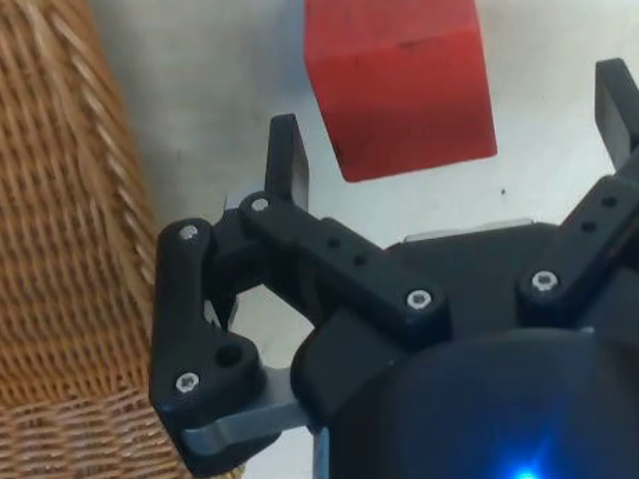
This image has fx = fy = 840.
How far does the point at (184, 29) lie from the point of view of this shot? (Unit: inches)
Answer: It's 11.1 inches away.
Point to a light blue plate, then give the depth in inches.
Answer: The camera can't see the light blue plate from here.
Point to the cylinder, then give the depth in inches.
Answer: I can't answer that: there isn't a cylinder in the photo.
Point to a cube.
Answer: (399, 59)
Give me the range from the camera to the point at (324, 153). (Unit: inches)
Answer: 12.7 inches or so.
